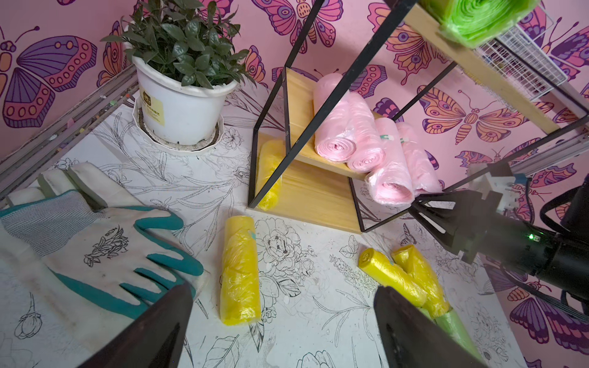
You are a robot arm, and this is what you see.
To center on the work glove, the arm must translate left.
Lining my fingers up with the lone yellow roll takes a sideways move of 6.1 centimeters to the left.
